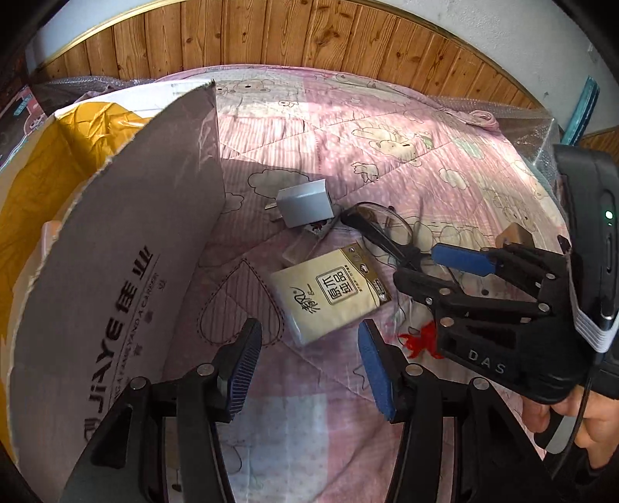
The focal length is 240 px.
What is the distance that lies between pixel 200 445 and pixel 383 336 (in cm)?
15.5

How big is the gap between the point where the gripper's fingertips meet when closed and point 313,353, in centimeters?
4.3

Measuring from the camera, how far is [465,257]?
158mm

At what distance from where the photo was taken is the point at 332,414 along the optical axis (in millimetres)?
140

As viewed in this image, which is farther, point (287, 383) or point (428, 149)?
point (428, 149)

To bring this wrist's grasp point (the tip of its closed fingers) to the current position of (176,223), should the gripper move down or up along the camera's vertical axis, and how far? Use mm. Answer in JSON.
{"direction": "up", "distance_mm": 58}

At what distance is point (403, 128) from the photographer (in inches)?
13.88

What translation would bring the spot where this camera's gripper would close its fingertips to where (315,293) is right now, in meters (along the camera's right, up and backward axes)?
(0.004, 0.014, -0.026)

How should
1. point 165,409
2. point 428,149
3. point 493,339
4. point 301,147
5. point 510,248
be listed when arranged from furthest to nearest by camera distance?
point 428,149 → point 301,147 → point 510,248 → point 493,339 → point 165,409

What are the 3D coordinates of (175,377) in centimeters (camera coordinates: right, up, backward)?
(-9.5, -8.2, -13.6)

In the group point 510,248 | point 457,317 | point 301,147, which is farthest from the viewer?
point 301,147

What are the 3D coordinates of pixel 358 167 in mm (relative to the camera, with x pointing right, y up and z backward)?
(59, 112, -264)

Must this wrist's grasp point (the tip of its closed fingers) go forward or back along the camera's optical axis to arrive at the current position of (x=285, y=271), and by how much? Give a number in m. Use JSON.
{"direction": "forward", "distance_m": 0.032}

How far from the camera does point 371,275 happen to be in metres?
0.170

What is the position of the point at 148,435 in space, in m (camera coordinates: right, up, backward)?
(-0.049, -0.053, -0.045)

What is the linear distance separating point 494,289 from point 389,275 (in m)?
0.149

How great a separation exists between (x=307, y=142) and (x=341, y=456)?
1.066 feet

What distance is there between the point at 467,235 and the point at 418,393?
0.830ft

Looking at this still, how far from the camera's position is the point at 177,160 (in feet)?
0.349

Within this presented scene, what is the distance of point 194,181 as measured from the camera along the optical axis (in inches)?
5.27

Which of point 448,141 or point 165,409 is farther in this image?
point 448,141

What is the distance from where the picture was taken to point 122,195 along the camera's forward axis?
73 millimetres

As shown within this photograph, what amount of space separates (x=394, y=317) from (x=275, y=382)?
10.4 centimetres

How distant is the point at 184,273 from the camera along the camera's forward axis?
0.154 m

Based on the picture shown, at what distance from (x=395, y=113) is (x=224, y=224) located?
1.319 feet

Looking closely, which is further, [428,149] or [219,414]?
[428,149]

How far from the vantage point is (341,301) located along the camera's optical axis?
0.513 feet
